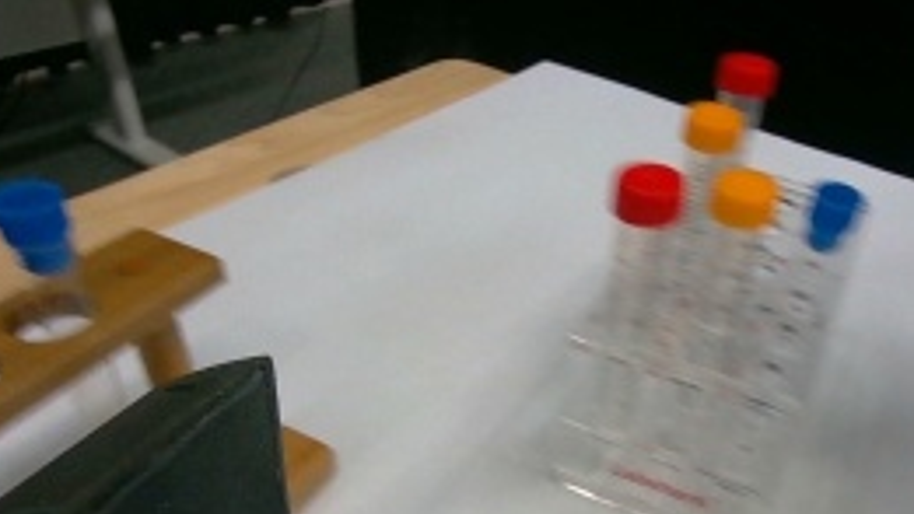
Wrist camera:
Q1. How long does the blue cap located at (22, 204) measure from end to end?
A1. It's about 2.4 cm long.

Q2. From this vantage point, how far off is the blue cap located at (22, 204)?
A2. Looks like 18.5 cm.

